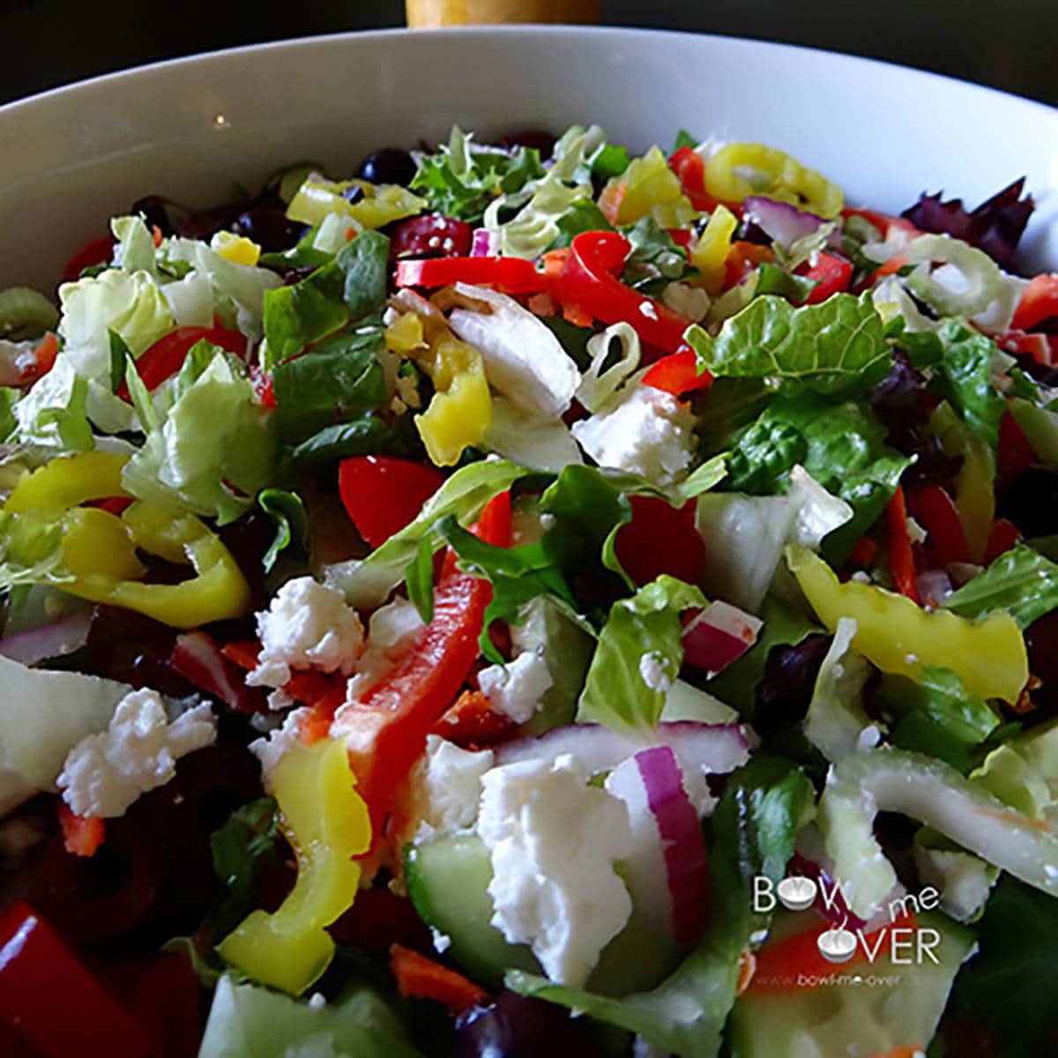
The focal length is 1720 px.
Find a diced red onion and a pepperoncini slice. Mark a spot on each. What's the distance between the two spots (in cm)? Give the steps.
Diced red onion: pixel (620, 746), depth: about 21.3 cm
Pepperoncini slice: pixel (318, 869), depth: about 20.5 cm
Offset in the image plane: about 3.9 cm
Depth offset = 21.3 - 20.5 = 0.8 cm
Straight-line distance = sqrt(offset in the image plane^2 + depth offset^2) = sqrt(3.9^2 + 0.8^2) = 4.0 cm
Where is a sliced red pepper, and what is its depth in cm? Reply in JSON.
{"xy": [421, 677], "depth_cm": 21.8}
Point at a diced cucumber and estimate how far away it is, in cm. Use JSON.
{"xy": [487, 948], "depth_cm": 20.2}
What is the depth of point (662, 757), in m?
0.207
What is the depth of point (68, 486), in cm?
24.3
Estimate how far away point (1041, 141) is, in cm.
32.2
